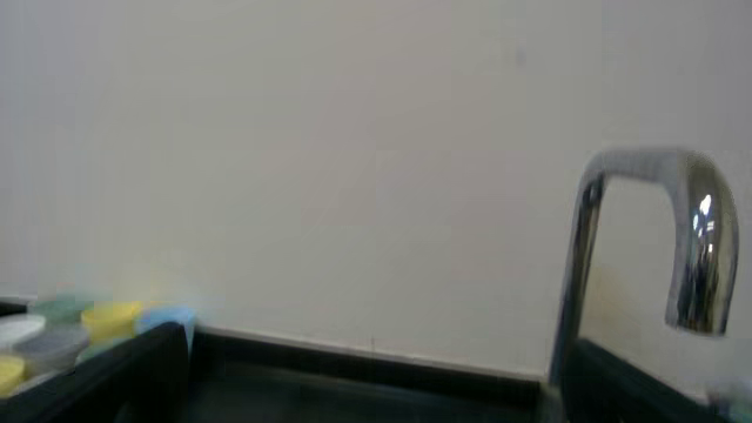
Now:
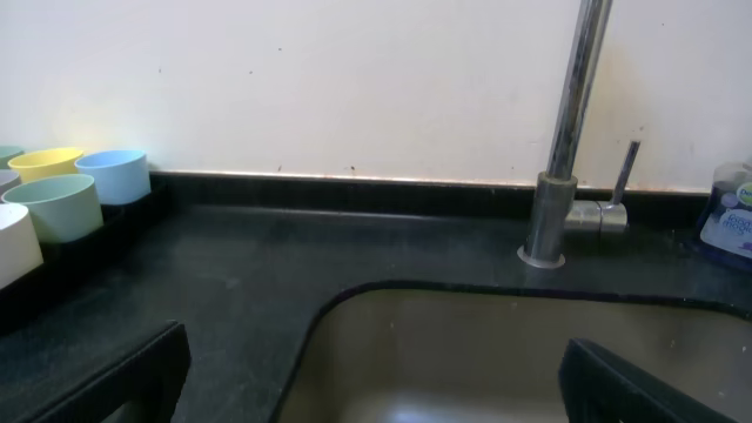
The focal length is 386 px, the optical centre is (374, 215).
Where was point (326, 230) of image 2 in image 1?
[344, 404]
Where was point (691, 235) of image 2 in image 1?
out of view
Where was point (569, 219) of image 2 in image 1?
out of view
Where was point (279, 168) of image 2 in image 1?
[307, 336]
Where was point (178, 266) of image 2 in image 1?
out of view
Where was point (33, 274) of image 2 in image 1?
out of view
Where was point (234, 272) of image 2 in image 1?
out of view
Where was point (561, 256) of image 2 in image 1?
out of view
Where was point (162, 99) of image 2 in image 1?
[218, 268]
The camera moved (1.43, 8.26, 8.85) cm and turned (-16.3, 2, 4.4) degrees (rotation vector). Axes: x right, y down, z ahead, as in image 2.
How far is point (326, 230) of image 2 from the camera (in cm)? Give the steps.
In image 1: (344, 404)
Lens distortion: small
Corrected for the turn = (344, 404) rotated by (16.3, -2, -4.4) degrees = (343, 284)
Shift in y = 284 − 230 = 54 px
Pixels from centre = 284 − 215 = 69 px
Depth = (focal length × move down − pixels from centre × move ahead) ÷ shift = (386 × 8.26 − 69 × 8.85) ÷ 54 = (3188.36 − 610.65) ÷ 54 = 2577.71 ÷ 54 = 47.7 cm
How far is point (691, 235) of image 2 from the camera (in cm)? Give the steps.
In image 1: out of view, so can't triangulate
Depth ≈ 44.2 cm
